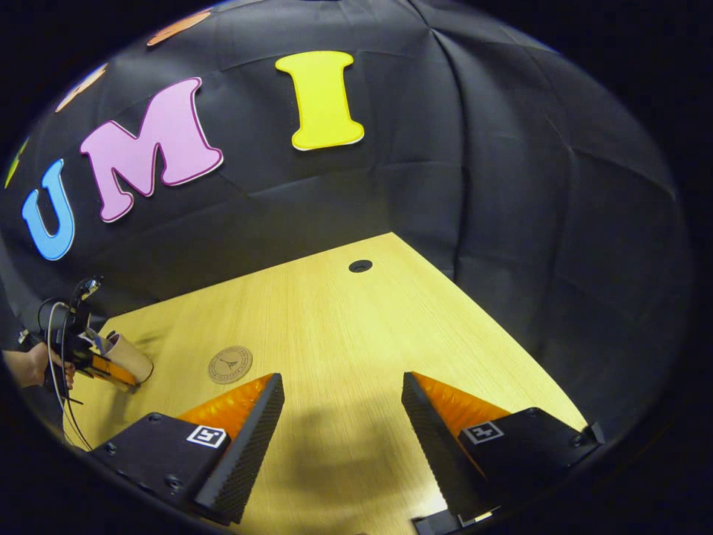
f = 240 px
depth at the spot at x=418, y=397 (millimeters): 107
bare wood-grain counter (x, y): x=338, y=334
